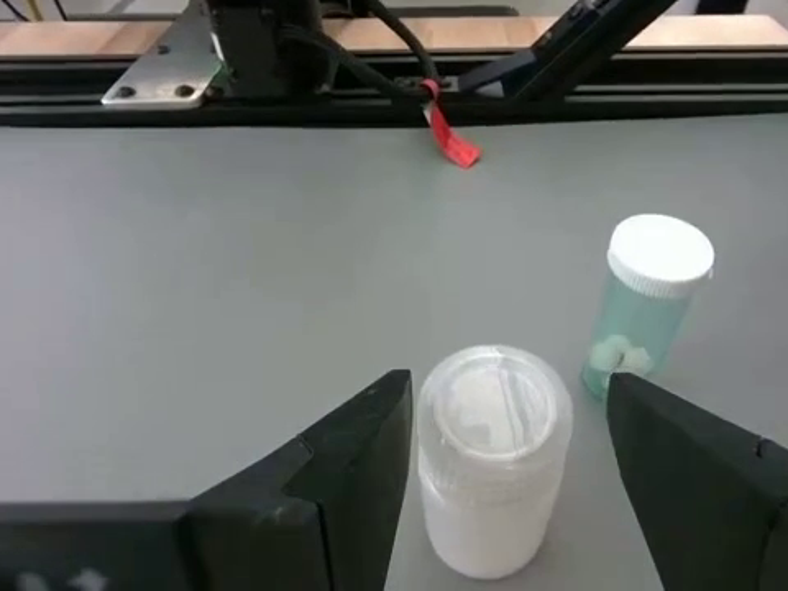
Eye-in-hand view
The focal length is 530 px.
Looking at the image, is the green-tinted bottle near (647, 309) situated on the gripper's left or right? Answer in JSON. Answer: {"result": "right"}
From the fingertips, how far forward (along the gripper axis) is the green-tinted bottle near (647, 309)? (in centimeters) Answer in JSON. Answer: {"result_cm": 3.4}
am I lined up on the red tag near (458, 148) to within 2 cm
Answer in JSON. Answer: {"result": false}
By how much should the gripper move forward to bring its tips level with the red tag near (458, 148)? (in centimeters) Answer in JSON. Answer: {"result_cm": 17.5}
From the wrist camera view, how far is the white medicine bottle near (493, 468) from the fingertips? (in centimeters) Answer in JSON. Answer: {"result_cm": 1.6}
